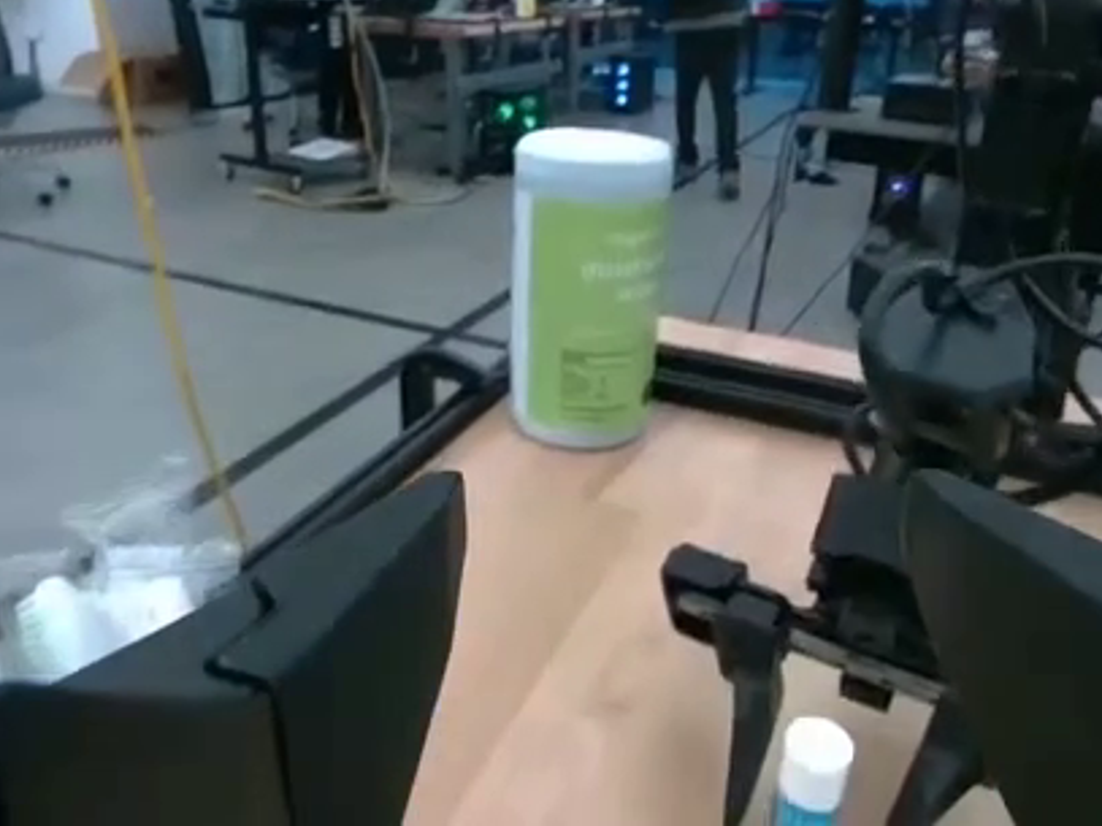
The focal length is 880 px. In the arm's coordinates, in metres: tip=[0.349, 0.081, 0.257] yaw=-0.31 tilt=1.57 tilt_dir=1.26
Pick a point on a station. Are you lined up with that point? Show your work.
Station: pixel (50, 597)
Spot straight below the gripper: below the image
Offset right in the image ≈ -0.135 m
Offset up in the image ≈ 0.073 m
Image right, in the arm's axes = (cos(yaw), sin(yaw)) = (cos(-0.31), sin(-0.31)) = (0.952, -0.305)
Image up, in the arm's axes = (-sin(yaw), cos(yaw)) = (0.305, 0.952)
Move = offset right × image right + offset up × image up = -0.135 × (0.952, -0.305) + 0.073 × (0.305, 0.952) = (-0.106, 0.111) m
Target = tip + move = (0.349, 0.081) + (-0.106, 0.111) = (0.243, 0.192) m
Length of the move = √((-0.106)² + 0.111²) = 0.153 m
Lined up (within 0.02 m)? 0.153 ≥ 0.02, so no
